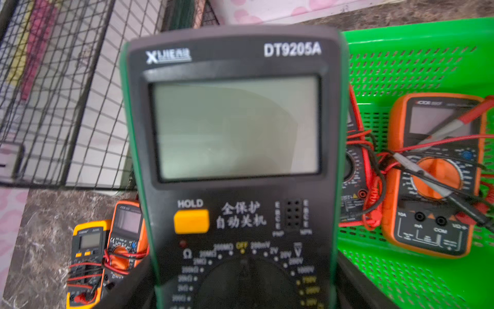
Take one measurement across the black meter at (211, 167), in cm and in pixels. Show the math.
True size ≈ 8.1 cm
Opposite edges: (134, 168), (342, 166)
Size in pixels = sqrt((342 - 134)^2 + (168 - 166)^2) = 208 px
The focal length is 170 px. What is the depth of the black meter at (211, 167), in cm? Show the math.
Depth = focal length * true size / size in pixels = 170 * 8.1 / 208 = 6.6 cm
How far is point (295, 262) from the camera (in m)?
0.070
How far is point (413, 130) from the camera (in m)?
0.203
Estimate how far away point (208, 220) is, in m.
0.069
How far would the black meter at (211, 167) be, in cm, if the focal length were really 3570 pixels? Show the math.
Depth = focal length * true size / size in pixels = 3570 * 8.1 / 208 = 139.0 cm
